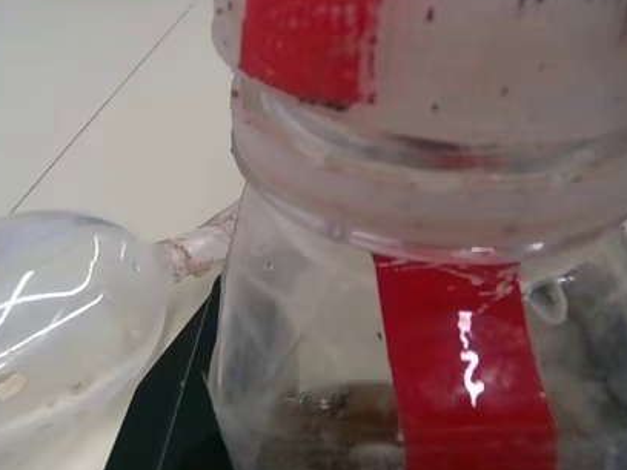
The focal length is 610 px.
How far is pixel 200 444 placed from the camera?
0.203ft

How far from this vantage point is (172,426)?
6.2 centimetres

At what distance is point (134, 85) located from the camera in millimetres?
383

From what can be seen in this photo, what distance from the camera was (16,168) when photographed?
31.8cm

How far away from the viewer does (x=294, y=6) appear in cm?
5.8
